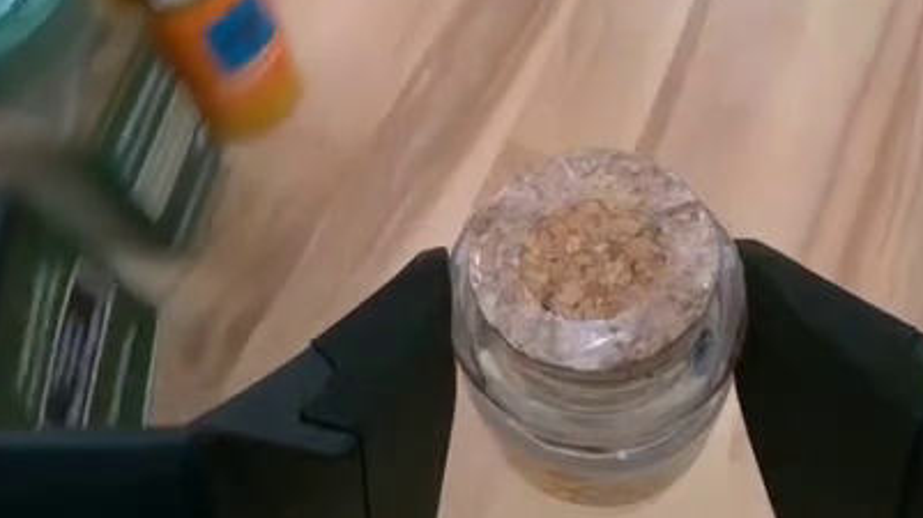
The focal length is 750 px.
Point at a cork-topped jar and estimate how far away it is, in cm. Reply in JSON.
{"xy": [595, 268], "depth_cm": 9.0}
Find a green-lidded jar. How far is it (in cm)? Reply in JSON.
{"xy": [58, 97], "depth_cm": 17.4}
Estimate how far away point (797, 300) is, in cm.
8.3
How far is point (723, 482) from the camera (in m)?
0.213
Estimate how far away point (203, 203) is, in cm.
24.8
